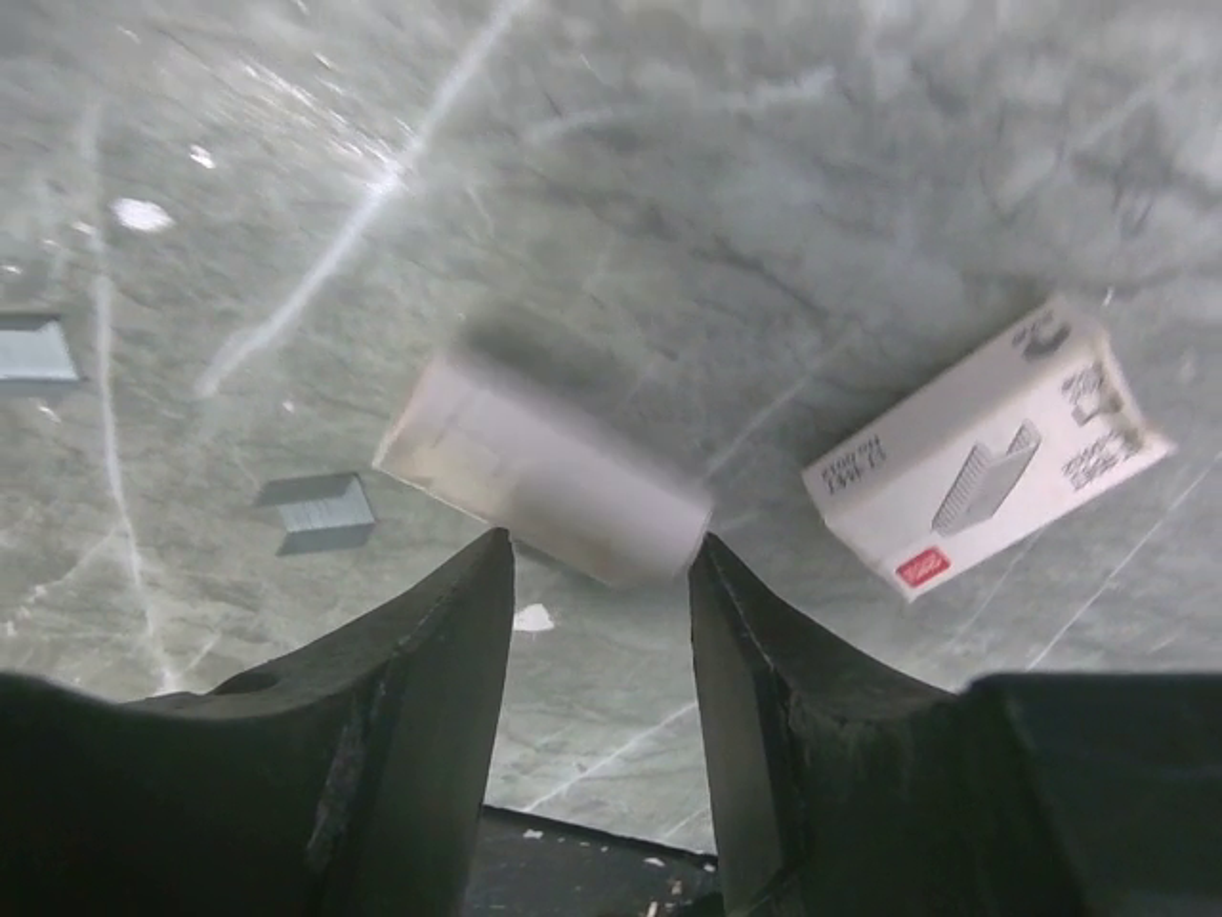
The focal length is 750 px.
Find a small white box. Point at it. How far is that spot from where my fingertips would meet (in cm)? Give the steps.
Where the fingertips would meet: at (598, 548), depth ≈ 14.9 cm
Small white box: at (1028, 428), depth ≈ 12.2 cm
Forward = object depth - fingertip depth = 12.2 - 14.9 = -2.7 cm
Right of the fingertips ≈ 7.1 cm
Down from the fingertips ≈ -2.3 cm
Total distance = sqrt(forward^2 + right^2 + down^2) = sqrt((-2.7)^2 + 7.1^2 + (-2.3)^2) = 7.9 cm
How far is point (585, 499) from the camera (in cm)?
13.6
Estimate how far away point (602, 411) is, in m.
0.14
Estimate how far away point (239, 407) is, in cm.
13.9
